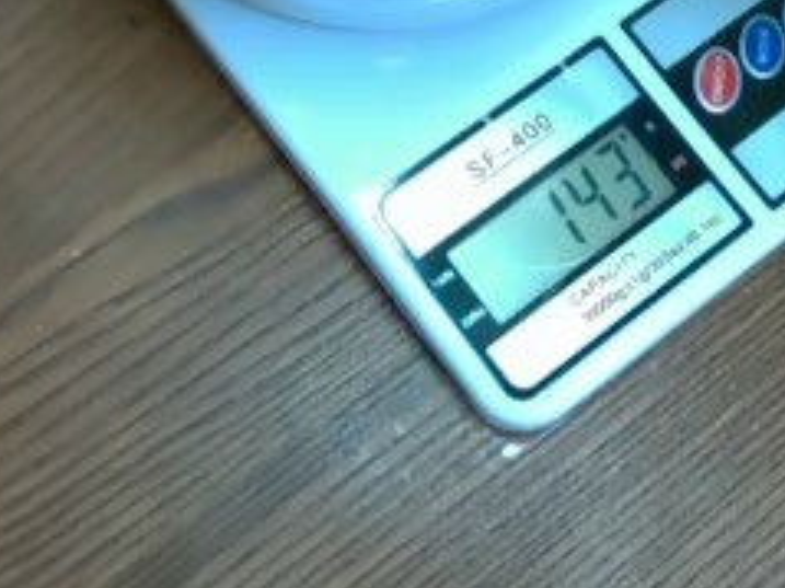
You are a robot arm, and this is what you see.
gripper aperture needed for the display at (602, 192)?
roughly 20 millimeters
